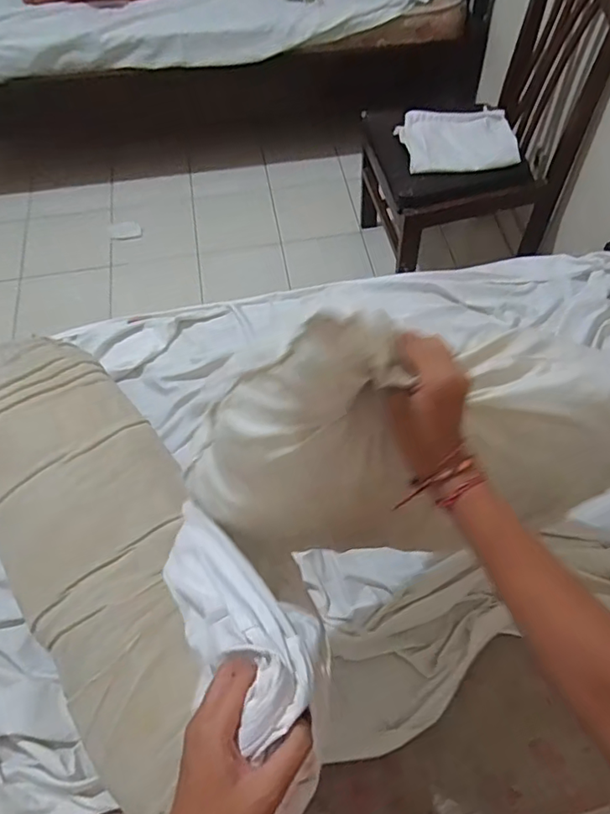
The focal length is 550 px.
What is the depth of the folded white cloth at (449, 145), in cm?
156.9
